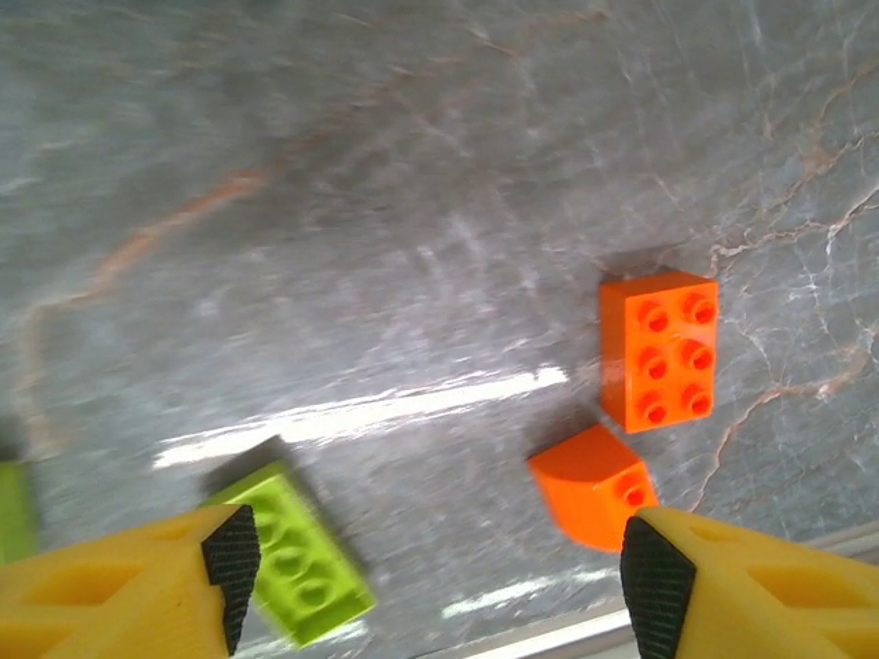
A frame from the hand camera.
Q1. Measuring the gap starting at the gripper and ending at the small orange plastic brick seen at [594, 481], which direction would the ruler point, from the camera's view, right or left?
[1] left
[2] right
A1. [2]

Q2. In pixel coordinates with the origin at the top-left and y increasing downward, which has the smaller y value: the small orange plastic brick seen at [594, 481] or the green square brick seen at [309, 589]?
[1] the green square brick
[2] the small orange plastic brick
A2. [2]

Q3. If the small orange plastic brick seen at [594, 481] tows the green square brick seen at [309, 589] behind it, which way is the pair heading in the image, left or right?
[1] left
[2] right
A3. [2]

